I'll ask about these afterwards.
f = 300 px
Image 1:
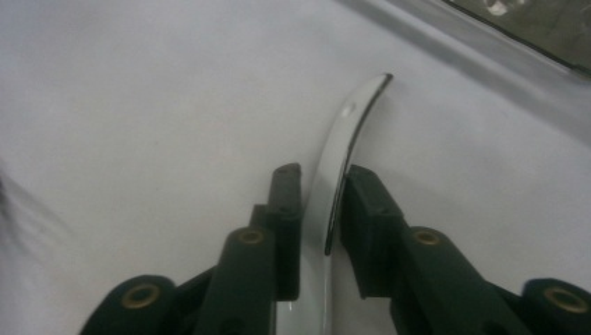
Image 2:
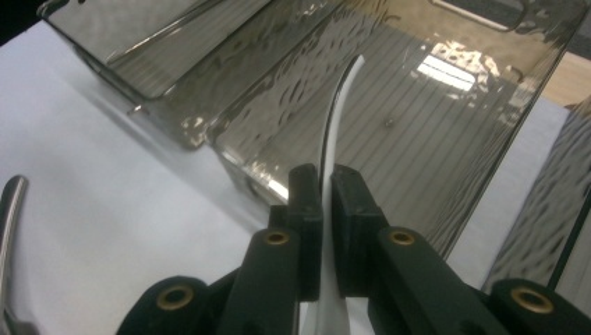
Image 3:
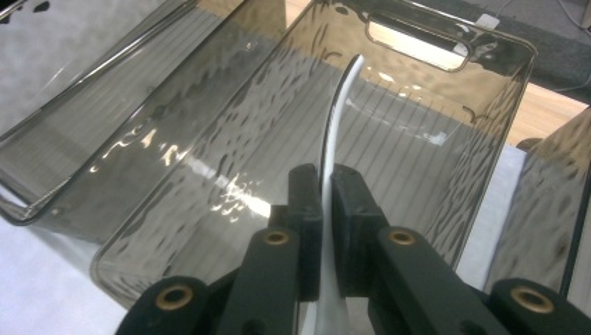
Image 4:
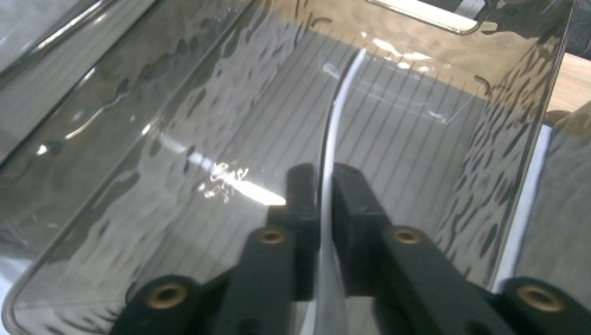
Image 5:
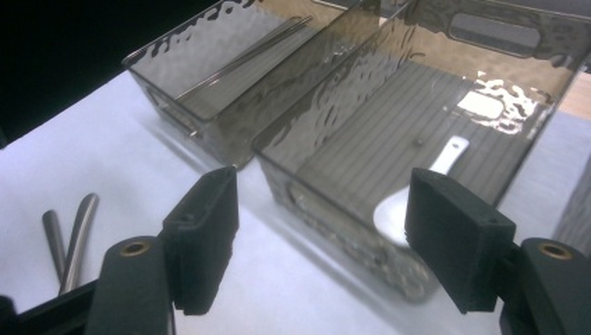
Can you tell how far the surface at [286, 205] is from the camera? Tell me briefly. Close to 10.4 inches.
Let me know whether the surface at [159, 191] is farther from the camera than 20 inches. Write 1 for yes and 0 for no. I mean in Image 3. 0
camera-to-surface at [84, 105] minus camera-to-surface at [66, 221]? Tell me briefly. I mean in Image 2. About 2.0 inches further away.
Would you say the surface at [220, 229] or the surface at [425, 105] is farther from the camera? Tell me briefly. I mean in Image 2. The surface at [425, 105] sits farther back.
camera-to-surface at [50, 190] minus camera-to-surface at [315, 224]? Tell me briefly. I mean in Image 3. Around 6.7 inches deeper.
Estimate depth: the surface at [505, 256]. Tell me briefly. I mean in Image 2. About 8.4 inches.
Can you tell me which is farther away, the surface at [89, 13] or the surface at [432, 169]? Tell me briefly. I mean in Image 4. The surface at [89, 13] is further.
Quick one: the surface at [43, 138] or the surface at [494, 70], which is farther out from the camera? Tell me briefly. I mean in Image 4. The more distant is the surface at [494, 70].
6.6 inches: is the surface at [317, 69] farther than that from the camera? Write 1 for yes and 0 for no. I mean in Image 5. 1
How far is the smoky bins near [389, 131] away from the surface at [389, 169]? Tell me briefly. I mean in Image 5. Around 1.8 inches, point to point.
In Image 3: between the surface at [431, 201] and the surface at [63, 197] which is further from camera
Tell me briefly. That would be the surface at [431, 201].
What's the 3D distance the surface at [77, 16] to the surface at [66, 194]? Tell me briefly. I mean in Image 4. About 7.4 inches.
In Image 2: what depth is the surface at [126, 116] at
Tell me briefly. Roughly 11.5 inches.
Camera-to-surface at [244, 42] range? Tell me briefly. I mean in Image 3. Its depth is about 9.7 inches.
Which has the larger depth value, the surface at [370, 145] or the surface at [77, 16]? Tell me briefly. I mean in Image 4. The surface at [77, 16], I'd say.
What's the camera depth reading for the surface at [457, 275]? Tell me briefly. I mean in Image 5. I'd estimate 3.0 inches.
